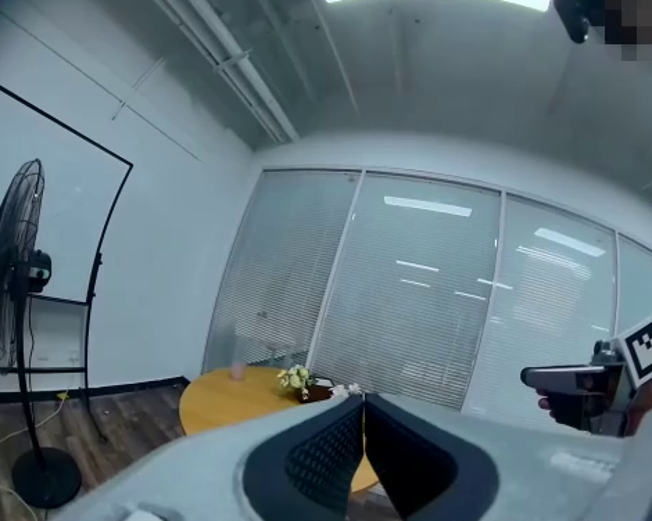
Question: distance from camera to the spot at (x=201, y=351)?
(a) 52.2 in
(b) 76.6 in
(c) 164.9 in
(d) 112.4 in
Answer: (b) 76.6 in

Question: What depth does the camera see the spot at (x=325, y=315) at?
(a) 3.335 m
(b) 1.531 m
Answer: (b) 1.531 m

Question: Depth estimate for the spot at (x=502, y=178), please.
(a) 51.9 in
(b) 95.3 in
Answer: (a) 51.9 in

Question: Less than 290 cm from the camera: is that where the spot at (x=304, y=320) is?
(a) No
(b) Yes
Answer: (b) Yes

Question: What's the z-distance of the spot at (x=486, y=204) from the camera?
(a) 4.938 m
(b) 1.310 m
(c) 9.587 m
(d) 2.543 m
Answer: (b) 1.310 m

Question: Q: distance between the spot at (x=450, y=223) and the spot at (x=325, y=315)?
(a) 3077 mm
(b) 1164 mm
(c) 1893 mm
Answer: (b) 1164 mm

